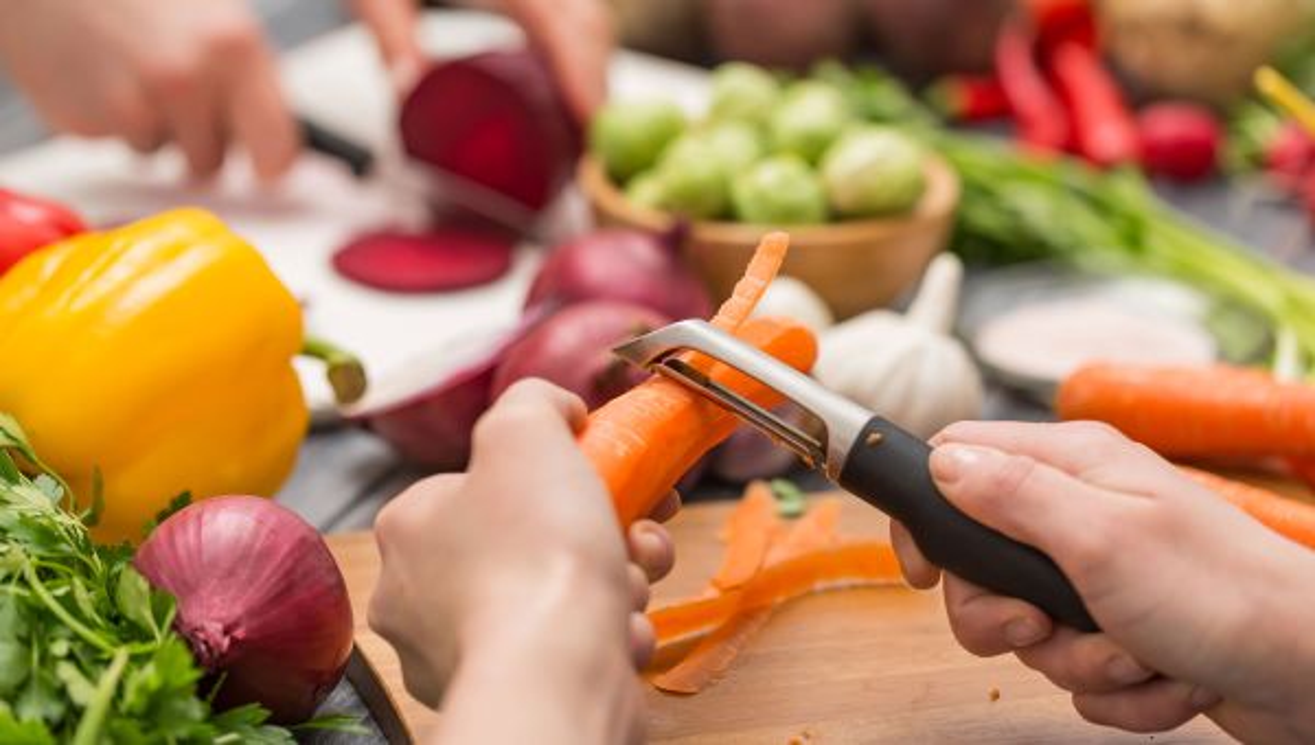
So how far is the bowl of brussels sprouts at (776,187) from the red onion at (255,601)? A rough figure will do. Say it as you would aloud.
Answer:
Forty-one centimetres.
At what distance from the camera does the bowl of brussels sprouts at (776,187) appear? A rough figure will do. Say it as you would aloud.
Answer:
One hundred seven centimetres.
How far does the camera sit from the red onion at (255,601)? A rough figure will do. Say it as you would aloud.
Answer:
Seventy-three centimetres.
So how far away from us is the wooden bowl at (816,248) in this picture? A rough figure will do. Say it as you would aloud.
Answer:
One hundred seven centimetres.
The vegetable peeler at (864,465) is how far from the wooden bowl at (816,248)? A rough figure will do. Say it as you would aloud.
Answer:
Thirty-six centimetres.
